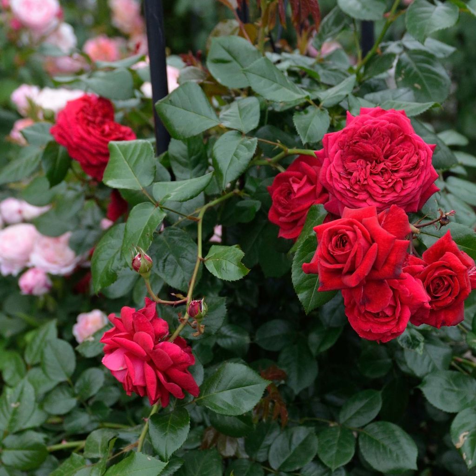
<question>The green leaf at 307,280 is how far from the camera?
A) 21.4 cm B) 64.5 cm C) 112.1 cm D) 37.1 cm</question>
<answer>B)</answer>
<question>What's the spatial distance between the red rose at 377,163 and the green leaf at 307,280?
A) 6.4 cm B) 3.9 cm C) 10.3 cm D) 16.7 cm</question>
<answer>C)</answer>
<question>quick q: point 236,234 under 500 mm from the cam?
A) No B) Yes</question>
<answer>A)</answer>
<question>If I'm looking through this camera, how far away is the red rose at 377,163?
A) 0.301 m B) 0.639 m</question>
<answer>B)</answer>
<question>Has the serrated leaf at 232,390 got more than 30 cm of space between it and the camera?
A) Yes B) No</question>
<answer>A)</answer>
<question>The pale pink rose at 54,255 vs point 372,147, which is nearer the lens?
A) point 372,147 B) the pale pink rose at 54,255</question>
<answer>A)</answer>
